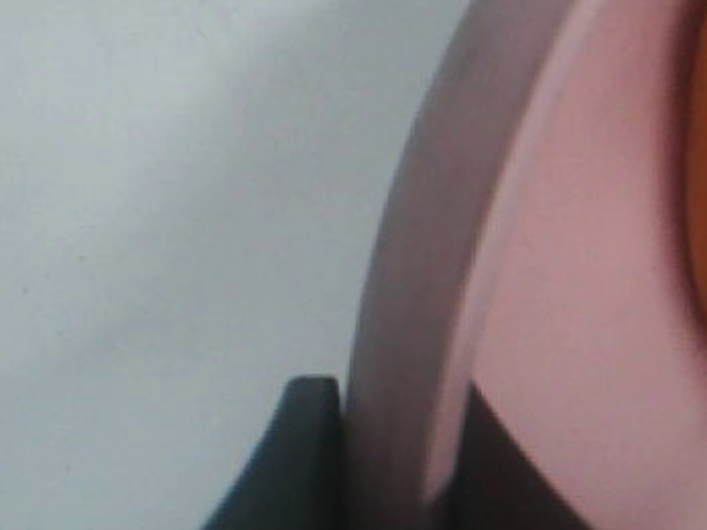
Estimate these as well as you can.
**Estimate the real-world distance between the surface at (577, 13) and the plate @ (582, 236). Measure in centimeters. Return JSON.**
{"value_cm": 5.5}

**How far into the scene is the plate @ (582, 236), counting from the camera in centimeters? Return JSON.**
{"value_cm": 14.2}

**Give the 3D distance separating the surface at (295, 329) and the surface at (691, 214). Measure in centimeters. Return JSON.**
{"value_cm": 13.2}

**How far off is the surface at (315, 171) from whoever took this picture in centimeters? Return JSON.**
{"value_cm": 26.2}

